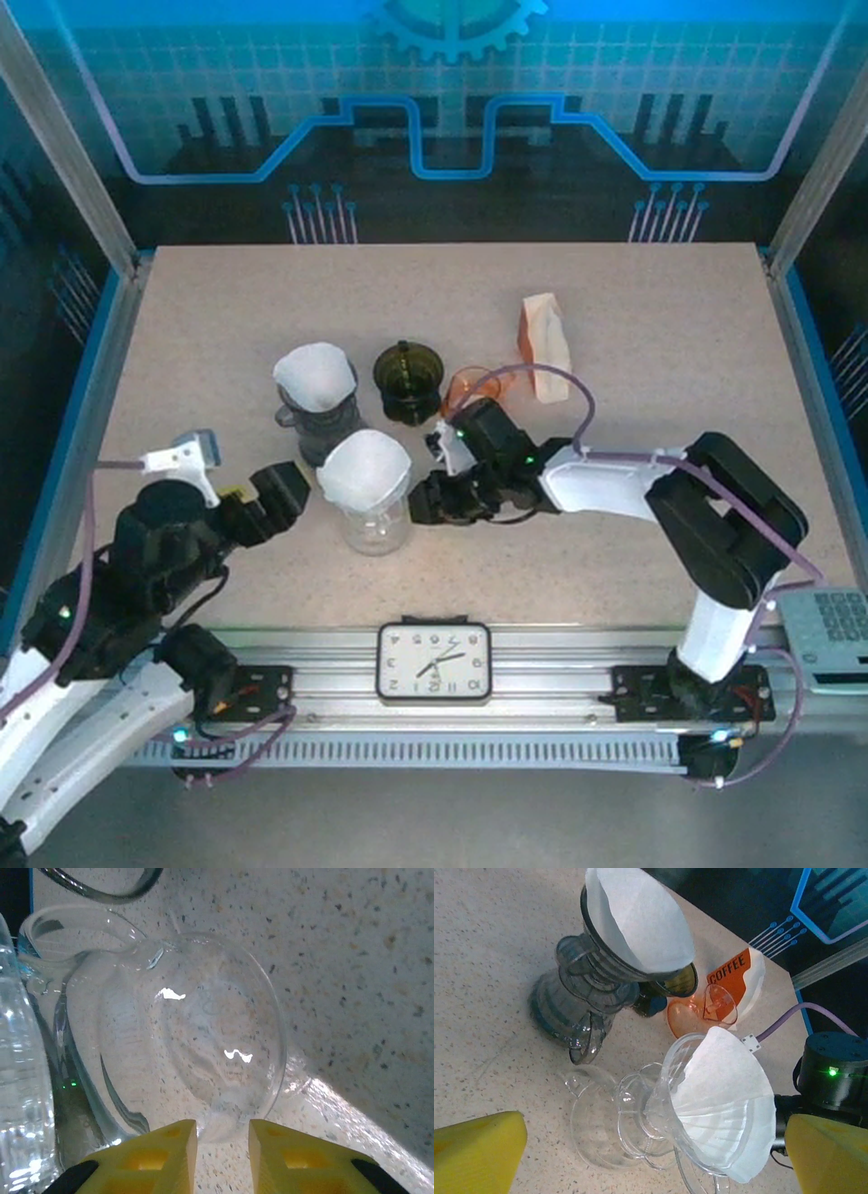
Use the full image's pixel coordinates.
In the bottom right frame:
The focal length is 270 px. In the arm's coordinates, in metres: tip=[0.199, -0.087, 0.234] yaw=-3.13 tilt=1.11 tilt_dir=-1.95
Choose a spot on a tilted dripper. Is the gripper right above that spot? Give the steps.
Tilted dripper: pixel (668, 1092)
Where the gripper would land: (512, 1156)
Error right in the image ≈ 0.042 m
Error up in the image ≈ 0.030 m
Image right, in the arm's axes = (cos(yaw), sin(yaw)) = (cos(-3.13), sin(-3.13)) = (-1.000, -0.012)
Image up, in the arm's axes = (-sin(yaw), cos(yaw)) = (0.012, -1.000)
Move = error right · image right + error up · image up = 0.042 · (-1.000, -0.012) + 0.030 · (0.012, -1.000) = (-0.042, -0.031) m
New position = tip + move = (0.199, -0.087) + (-0.042, -0.031) = (0.157, -0.118) m
Length of the move = √((-0.042)² + (-0.031)²) = 0.052 m
Lined up (within 0.02 m)? 0.052 ≥ 0.02, so no
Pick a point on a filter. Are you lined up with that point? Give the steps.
Filter: pixel (728, 1098)
Where the gripper would land: (512, 1156)
Error right in the image ≈ 0.132 m
Error up in the image ≈ 0.045 m
Image right, in the arm's axes = (cos(yaw), sin(yaw)) = (cos(-3.13), sin(-3.13)) = (-1.000, -0.012)
Image up, in the arm's axes = (-sin(yaw), cos(yaw)) = (0.012, -1.000)
Move = error right · image right + error up · image up = 0.132 · (-1.000, -0.012) + 0.045 · (0.012, -1.000) = (-0.131, -0.047) m
New position = tip + move = (0.199, -0.087) + (-0.131, -0.047) = (0.068, -0.134) m
Length of the move = √((-0.131)² + (-0.047)²) = 0.139 m
Lined up (within 0.02 m)? 0.139 ≥ 0.02, so no
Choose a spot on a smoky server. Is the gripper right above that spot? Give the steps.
Smoky server: pixel (569, 1003)
Where the gripper would land: (512, 1156)
Error right in the image ≈ 0.007 m
Error up in the image ≈ 0.142 m
Image right, in the arm's axes = (cos(yaw), sin(yaw)) = (cos(-3.13), sin(-3.13)) = (-1.000, -0.012)
Image up, in the arm's axes = (-sin(yaw), cos(yaw)) = (0.012, -1.000)
Move = error right · image right + error up · image up = 0.007 · (-1.000, -0.012) + 0.142 · (0.012, -1.000) = (-0.005, -0.142) m
New position = tip + move = (0.199, -0.087) + (-0.005, -0.142) = (0.194, -0.229) m
Length of the move = √((-0.005)² + (-0.142)²) = 0.142 m
Lined up (within 0.02 m)? 0.142 ≥ 0.02, so no
